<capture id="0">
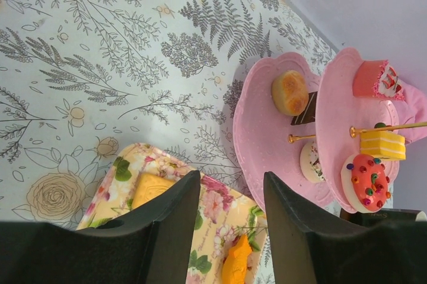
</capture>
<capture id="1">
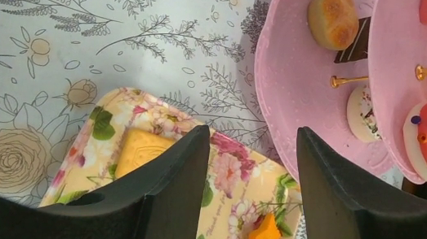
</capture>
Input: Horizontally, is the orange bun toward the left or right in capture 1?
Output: right
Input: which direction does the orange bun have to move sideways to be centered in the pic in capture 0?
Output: left
